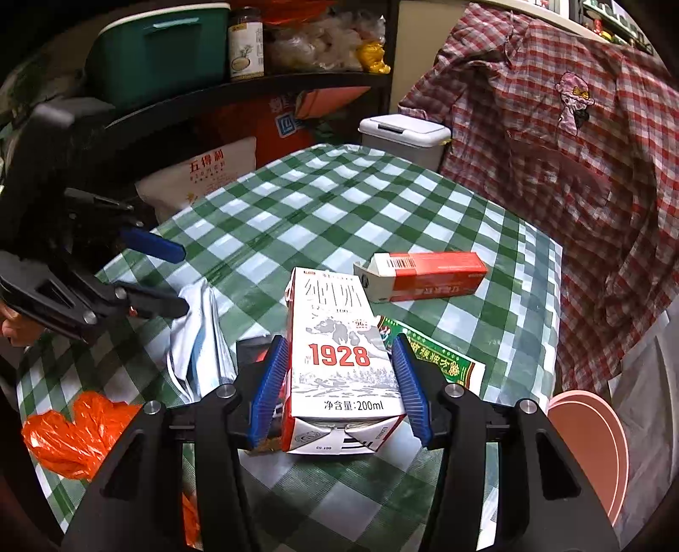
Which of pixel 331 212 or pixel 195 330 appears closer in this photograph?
pixel 195 330

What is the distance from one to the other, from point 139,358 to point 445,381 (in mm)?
220

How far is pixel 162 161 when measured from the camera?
1.115ft

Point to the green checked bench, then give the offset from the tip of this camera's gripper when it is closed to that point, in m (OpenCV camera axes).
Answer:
[297,204], offset (-0.054, -0.129, 0.188)

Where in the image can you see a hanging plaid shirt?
[552, 128]

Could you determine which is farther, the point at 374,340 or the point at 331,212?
the point at 331,212

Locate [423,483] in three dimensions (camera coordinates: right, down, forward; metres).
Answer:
(0.052, 0.128, 0.119)

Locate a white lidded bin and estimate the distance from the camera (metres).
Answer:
(403, 132), 0.516 metres

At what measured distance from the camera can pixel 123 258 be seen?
23.6 centimetres

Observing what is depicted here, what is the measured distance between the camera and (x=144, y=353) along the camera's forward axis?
165mm

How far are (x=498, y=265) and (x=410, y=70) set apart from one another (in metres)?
0.678

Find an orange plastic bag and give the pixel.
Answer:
[72, 433]

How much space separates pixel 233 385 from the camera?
7.6cm

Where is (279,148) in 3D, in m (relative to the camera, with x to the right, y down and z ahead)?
(-0.138, -0.301, 0.541)

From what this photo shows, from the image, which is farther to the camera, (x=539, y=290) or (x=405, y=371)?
(x=539, y=290)

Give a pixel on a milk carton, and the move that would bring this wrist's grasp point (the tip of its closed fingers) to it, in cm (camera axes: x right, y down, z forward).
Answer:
(340, 361), offset (-0.1, 0.0, -2.0)

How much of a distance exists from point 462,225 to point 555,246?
184 millimetres

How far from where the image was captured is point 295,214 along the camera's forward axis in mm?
302

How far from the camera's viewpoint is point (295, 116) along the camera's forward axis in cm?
52.0

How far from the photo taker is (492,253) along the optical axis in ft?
0.902

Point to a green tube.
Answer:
[433,357]

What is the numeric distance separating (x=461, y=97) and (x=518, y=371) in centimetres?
69.3

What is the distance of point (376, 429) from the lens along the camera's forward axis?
9.3 centimetres
